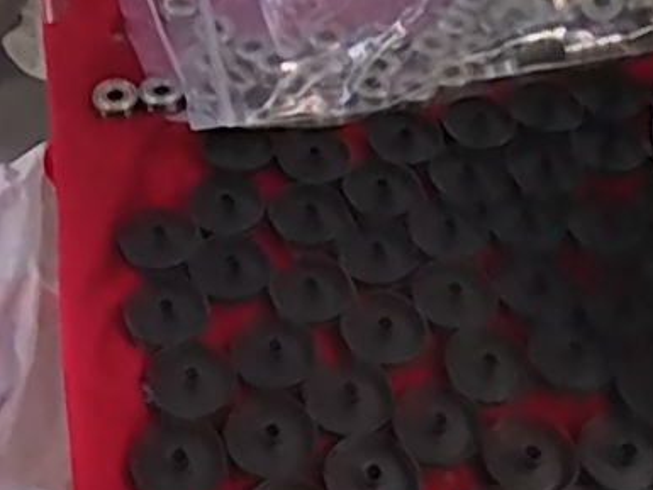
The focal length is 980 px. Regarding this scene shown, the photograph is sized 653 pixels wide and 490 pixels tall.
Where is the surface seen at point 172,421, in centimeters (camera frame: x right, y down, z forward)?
(-5.7, 6.5, 35.6)

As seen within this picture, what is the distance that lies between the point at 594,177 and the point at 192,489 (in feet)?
0.748

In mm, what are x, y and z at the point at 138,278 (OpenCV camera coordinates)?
(-78, 14, 398)

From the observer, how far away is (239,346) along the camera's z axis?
1.237 ft

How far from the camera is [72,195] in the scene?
0.417 metres

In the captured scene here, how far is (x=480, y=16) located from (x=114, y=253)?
0.222 metres

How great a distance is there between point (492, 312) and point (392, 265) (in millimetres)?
44

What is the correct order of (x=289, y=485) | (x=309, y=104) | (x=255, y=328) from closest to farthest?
(x=289, y=485)
(x=255, y=328)
(x=309, y=104)

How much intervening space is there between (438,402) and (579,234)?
4.18 inches

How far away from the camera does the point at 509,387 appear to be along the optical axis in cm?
37.9

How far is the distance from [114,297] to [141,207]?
48 mm

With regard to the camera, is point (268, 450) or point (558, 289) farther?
point (558, 289)

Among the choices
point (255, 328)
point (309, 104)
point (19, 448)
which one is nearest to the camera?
point (255, 328)

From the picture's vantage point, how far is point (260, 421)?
0.358 m

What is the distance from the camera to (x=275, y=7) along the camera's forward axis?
448mm

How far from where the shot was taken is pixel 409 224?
0.423 meters

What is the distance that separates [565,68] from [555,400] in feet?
0.581

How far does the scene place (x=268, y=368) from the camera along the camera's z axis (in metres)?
0.372

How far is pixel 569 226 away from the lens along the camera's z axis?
1.408ft

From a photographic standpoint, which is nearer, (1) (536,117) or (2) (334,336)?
(2) (334,336)

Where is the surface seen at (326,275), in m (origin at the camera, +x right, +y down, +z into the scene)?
(0.000, 0.013, 0.401)

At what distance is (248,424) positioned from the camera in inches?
14.05

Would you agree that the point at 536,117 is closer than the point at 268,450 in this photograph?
No
